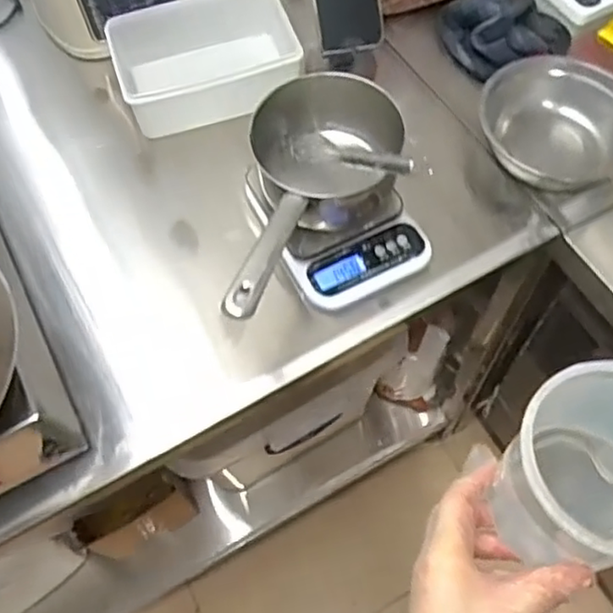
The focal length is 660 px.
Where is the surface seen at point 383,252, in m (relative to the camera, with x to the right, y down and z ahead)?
(0.083, -0.058, 0.713)

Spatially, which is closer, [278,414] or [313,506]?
[278,414]

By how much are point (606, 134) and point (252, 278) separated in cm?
49.5

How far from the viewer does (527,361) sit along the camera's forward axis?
1.016 metres

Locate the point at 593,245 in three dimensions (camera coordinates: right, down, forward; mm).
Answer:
(325, -69, 740)

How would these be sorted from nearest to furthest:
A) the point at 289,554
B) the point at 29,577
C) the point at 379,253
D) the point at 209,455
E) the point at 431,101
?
the point at 379,253 < the point at 431,101 < the point at 209,455 < the point at 29,577 < the point at 289,554

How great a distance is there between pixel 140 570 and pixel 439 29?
1.094 meters

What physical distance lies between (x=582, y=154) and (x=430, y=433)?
0.742 m

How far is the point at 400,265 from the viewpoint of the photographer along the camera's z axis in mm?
708

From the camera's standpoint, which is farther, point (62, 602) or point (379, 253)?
point (62, 602)

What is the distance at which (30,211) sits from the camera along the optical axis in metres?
1.063

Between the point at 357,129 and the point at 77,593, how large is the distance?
104.7 centimetres

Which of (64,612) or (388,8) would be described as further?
(64,612)

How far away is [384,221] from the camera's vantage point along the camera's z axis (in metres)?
0.724

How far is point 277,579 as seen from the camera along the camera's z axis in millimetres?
1359

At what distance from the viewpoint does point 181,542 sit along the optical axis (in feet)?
4.280

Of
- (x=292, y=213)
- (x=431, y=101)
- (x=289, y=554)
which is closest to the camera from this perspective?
(x=292, y=213)

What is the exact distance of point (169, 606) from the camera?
4.299 ft

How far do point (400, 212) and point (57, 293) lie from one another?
24.92 inches

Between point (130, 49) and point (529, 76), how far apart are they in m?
0.502

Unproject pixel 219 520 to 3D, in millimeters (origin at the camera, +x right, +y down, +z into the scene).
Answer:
(-174, 428, 1324)

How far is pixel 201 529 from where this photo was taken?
1.313 meters

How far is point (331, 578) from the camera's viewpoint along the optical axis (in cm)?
135.9
